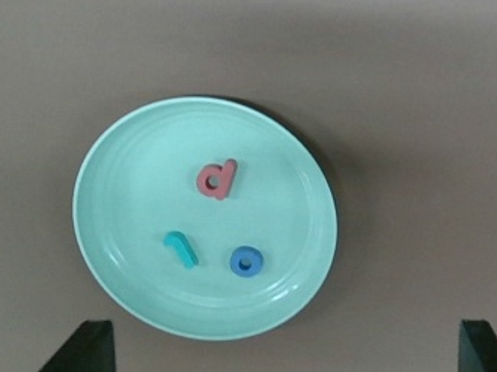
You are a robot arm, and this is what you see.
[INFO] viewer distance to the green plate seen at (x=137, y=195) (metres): 0.454
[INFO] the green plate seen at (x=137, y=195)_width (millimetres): 198
